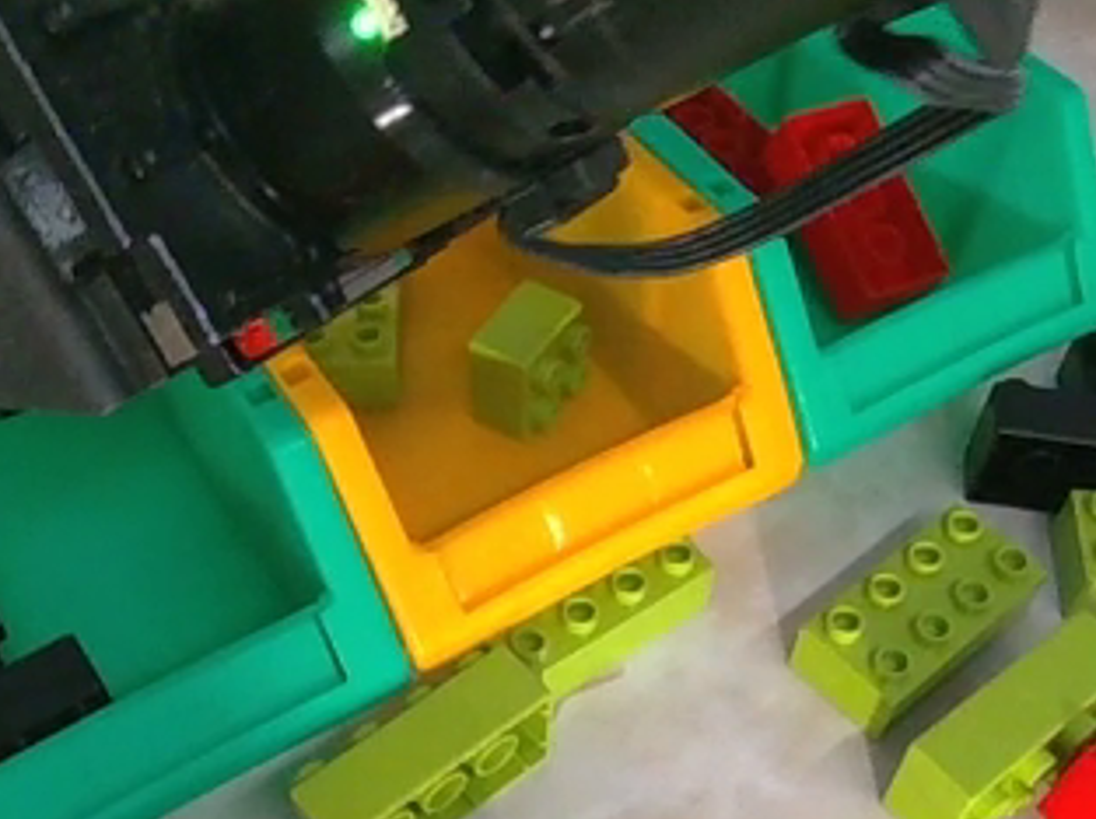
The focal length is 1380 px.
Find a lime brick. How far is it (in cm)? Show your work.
Pixel: (954, 582)
Edge pixels: (826, 698), (1002, 537)
Apparent size = sqrt((1002 - 826)^2 + (698 - 537)^2) = 239 px
Physical size ≈ 6.6 cm
Depth = focal length * physical size / apparent size = 1380 * 6.6 / 239 = 38.1 cm
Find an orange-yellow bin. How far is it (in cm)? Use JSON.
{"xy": [477, 523], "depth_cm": 33.7}
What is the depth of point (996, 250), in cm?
42.7
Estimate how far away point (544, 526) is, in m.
0.342
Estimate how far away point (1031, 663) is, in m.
0.334
